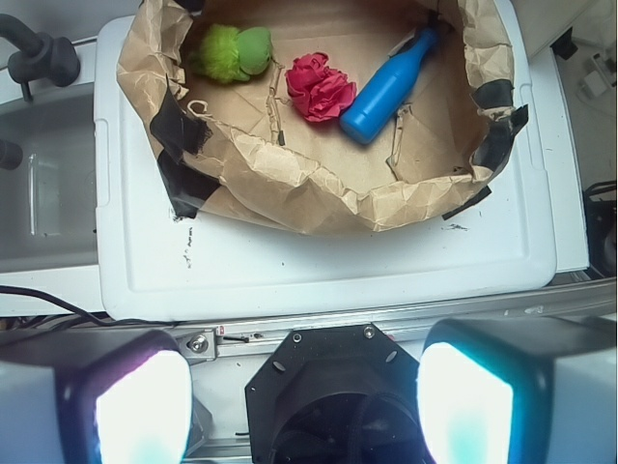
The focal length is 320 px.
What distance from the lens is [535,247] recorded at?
27.4cm

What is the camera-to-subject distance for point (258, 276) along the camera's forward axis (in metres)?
0.280

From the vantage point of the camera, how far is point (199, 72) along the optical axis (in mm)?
278

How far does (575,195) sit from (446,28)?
0.638ft

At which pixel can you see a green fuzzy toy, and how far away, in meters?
[233, 51], 0.259 meters

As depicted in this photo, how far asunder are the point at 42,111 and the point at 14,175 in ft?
0.239

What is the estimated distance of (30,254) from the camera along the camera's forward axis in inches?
11.90

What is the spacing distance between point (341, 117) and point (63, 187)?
10.92 inches

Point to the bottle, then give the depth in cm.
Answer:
(389, 88), 26.0 cm

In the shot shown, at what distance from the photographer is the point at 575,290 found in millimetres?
272

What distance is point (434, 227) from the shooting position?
0.918 ft

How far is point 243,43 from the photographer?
0.849 feet

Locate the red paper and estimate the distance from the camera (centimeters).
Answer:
(320, 86), 25.3 centimeters

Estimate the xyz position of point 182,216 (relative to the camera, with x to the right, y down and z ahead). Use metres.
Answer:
(-0.100, -0.018, 0.284)

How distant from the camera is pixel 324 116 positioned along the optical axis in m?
0.265

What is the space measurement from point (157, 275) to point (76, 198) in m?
0.119

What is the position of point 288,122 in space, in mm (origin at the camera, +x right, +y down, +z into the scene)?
(-5, -103, 287)
